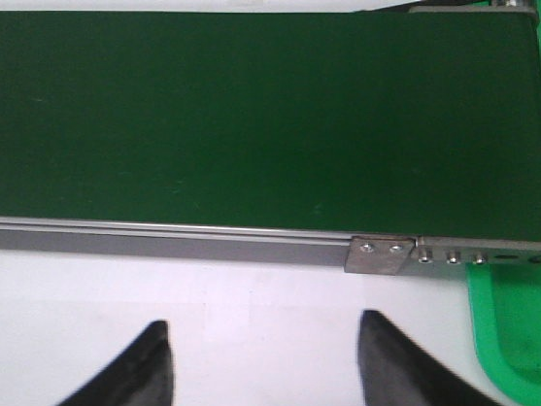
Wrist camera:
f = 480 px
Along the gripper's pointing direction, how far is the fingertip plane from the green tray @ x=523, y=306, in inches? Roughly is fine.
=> 7 in.
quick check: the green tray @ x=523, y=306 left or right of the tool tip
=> Right.
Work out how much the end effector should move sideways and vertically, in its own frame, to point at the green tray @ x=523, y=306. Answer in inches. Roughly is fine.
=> Right by 6 in, down by 3 in.
